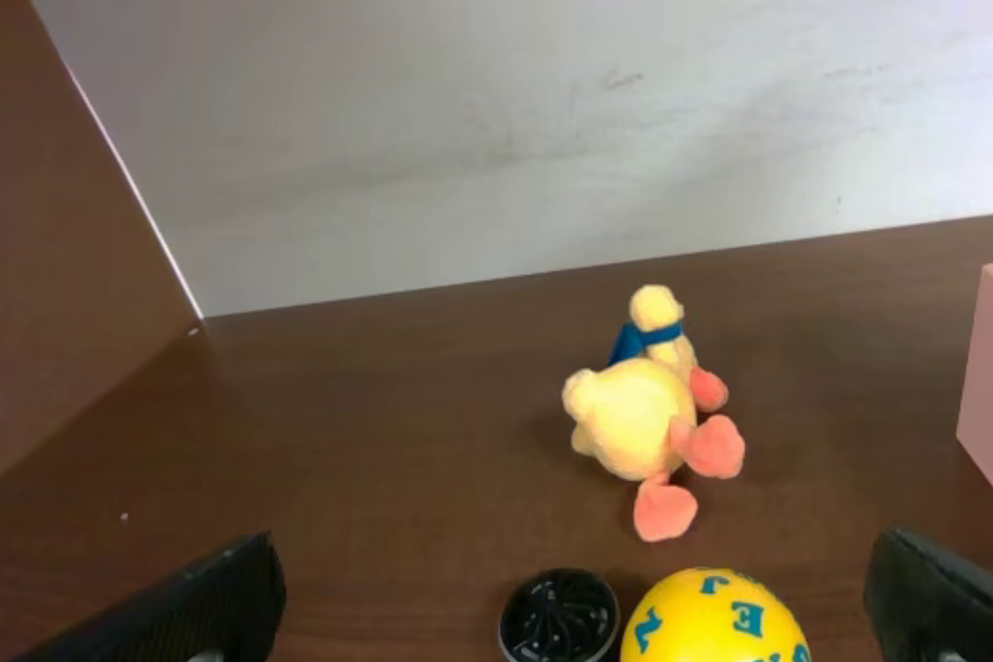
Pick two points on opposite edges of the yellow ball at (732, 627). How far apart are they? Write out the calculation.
Physical span ≈ 6.0 cm
Endpoints: (627, 627), (799, 627)
Span in the image = 799 - 627 = 172 px
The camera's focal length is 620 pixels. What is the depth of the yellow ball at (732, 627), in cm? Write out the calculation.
Depth = focal length · physical span / span in the image = 620 · 6.0 / 172 = 21.6 cm
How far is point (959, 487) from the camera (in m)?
0.306
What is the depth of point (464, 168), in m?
0.605
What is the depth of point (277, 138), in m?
0.610
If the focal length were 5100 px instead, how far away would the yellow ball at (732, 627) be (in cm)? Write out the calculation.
Depth = focal length · physical span / span in the image = 5100 · 6.0 / 172 = 177.9 cm
